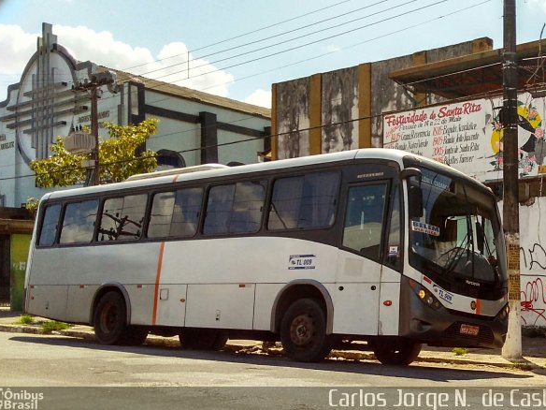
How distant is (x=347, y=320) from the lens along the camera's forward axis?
12.5m

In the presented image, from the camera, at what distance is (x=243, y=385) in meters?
8.79

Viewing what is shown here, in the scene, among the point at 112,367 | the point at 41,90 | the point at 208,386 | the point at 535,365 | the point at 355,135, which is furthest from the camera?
the point at 41,90

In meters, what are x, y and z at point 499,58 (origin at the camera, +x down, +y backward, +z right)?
(-4.06, -22.67, 6.29)

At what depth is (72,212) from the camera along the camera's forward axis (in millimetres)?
18917

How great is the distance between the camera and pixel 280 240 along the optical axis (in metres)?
14.0

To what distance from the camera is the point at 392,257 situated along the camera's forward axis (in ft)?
40.0

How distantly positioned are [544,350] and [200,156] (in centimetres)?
3522

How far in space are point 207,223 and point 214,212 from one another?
259 millimetres

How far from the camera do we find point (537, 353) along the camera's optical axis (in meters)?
15.8

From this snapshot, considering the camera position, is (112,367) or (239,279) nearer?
(112,367)

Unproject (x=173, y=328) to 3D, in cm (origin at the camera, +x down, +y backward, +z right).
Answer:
(245, -1630, -198)

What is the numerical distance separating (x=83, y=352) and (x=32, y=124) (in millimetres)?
37916

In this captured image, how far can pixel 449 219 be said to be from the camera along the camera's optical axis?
1278 cm

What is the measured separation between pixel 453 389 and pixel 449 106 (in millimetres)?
13339

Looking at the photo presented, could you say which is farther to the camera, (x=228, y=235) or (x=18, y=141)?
(x=18, y=141)

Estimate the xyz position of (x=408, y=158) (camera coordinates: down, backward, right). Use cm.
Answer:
(-71, -1253, 207)

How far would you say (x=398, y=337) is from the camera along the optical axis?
1196cm

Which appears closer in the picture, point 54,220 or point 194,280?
point 194,280

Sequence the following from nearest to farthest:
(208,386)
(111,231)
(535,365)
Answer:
1. (208,386)
2. (535,365)
3. (111,231)

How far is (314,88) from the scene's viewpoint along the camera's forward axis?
32.6 metres

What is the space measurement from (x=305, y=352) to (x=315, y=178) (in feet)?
9.50

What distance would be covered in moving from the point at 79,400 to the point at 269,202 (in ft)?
24.3
